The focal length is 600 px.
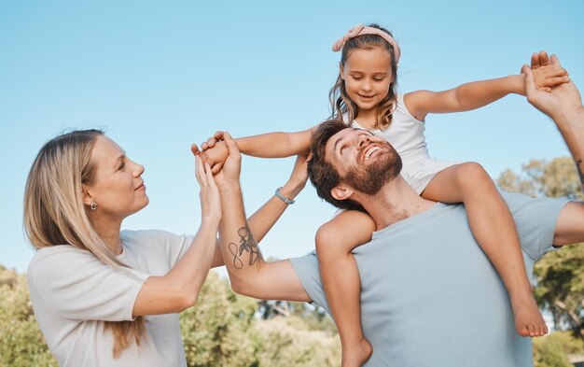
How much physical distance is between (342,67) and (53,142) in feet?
6.31

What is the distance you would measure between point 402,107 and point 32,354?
12.8 meters

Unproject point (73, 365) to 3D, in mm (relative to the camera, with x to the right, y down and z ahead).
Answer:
(-941, 782, 2580)

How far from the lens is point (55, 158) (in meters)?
2.68

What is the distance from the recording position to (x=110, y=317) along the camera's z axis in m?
2.45

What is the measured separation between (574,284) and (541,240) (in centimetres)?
2079

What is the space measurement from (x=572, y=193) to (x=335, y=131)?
22290 mm

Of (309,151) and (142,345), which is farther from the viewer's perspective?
(309,151)

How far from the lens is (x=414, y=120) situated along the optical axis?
3688 millimetres

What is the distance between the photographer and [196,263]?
8.11ft

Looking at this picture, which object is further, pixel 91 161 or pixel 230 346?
pixel 230 346

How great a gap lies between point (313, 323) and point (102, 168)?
102ft

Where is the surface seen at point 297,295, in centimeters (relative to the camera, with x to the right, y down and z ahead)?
(3, 56, 301)

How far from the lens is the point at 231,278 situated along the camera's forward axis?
9.87ft

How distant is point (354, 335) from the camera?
8.96 ft

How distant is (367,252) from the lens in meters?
2.79

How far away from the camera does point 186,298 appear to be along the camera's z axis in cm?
240

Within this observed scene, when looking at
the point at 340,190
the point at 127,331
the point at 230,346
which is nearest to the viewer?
the point at 127,331

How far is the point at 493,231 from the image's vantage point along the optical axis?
261cm

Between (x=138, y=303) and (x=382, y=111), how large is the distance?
1.97m

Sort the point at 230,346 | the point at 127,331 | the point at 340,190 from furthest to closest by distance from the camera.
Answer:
the point at 230,346 → the point at 340,190 → the point at 127,331

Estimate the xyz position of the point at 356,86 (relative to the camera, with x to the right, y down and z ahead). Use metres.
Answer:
(0.40, -0.59, 3.66)
